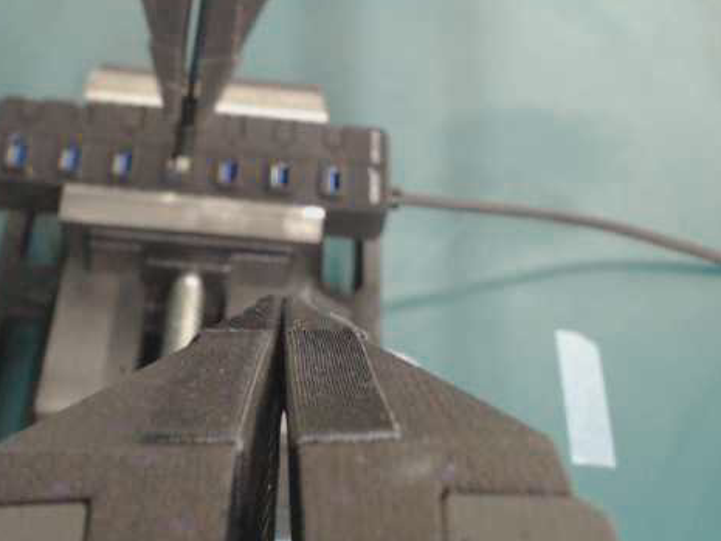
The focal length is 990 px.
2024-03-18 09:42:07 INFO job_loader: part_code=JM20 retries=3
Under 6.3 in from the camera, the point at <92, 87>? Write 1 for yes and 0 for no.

0

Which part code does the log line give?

The part code in the log line is JM20.

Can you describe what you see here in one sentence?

A dark hub with a row of blue USB ports is clamped in a metal vise on a teal surface, with dark gripper fingers at the bottom and another pair of dark, tapered fingers reaching in from the top.

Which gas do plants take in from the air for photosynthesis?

Carbon dioxide

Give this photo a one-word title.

Ports

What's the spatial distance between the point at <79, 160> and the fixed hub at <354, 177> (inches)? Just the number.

4.2

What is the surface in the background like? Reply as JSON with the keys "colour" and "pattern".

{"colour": "teal", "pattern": "plain"}

